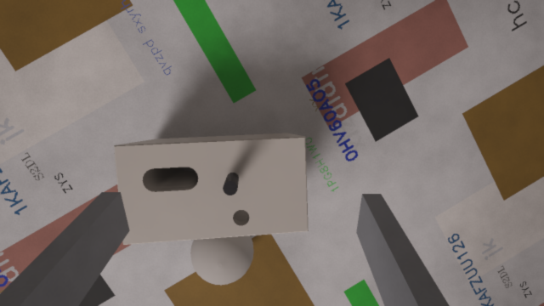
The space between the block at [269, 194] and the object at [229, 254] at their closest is 0.6 centimetres.
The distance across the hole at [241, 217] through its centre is 0.8 centimetres.
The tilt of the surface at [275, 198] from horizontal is 0°.
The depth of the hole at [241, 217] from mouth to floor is 0.7 centimetres.
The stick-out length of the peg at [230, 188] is 2.2 centimetres.
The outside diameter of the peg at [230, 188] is 0.6 centimetres.
